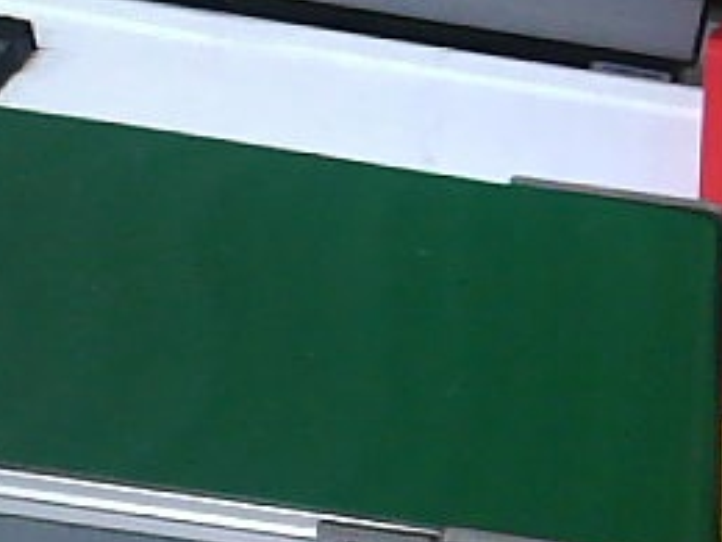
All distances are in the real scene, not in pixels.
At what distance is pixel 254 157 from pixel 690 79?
25.5 cm

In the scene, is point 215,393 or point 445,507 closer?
point 445,507

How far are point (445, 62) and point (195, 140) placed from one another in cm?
19.5

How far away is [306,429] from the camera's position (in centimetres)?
39.6

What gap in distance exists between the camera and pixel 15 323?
0.425 meters

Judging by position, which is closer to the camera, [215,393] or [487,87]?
[215,393]

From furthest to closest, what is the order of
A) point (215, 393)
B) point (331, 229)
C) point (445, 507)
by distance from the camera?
point (331, 229)
point (215, 393)
point (445, 507)

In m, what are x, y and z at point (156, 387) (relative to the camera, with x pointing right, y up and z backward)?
(-0.058, -0.034, -0.407)

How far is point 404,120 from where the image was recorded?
0.614 m

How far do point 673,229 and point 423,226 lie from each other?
0.085 m

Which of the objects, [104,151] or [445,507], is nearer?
[445,507]

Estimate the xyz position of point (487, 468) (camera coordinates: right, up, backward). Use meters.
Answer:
(0.036, -0.056, -0.386)

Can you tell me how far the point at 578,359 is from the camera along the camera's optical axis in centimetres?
41.6

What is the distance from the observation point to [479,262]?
1.463ft

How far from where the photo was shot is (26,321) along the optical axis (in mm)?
426

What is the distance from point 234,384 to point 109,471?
0.044 m

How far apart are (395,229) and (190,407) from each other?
0.097m

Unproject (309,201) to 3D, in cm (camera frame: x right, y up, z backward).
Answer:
(-1.7, 2.3, -46.5)

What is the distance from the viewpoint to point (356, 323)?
1.398 feet

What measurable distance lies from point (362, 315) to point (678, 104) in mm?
263

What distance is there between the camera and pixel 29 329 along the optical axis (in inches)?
16.65

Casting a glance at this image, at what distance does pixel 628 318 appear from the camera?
42.8 cm

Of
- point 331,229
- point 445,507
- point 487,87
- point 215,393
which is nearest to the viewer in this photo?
point 445,507
